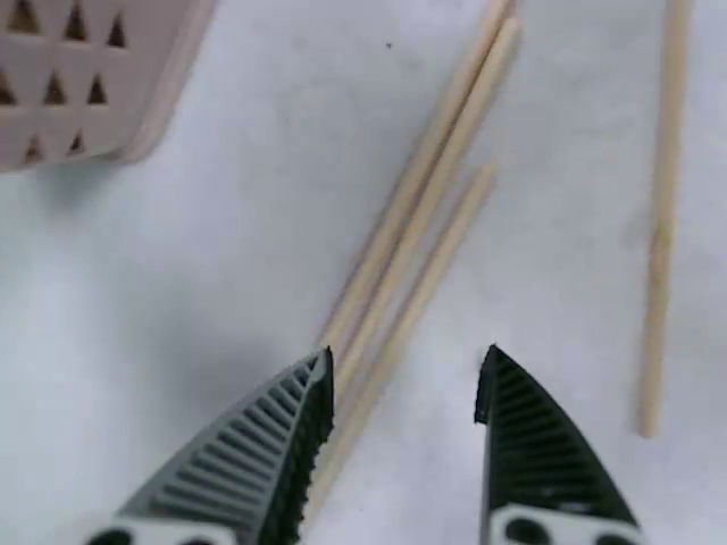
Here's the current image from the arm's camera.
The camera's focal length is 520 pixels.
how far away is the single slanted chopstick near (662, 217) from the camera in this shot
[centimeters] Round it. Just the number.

16

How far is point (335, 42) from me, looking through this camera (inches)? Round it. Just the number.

6

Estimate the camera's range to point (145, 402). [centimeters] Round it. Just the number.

20

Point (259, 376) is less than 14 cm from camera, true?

No.

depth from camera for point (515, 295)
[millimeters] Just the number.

176

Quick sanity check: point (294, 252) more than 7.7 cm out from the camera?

Yes.

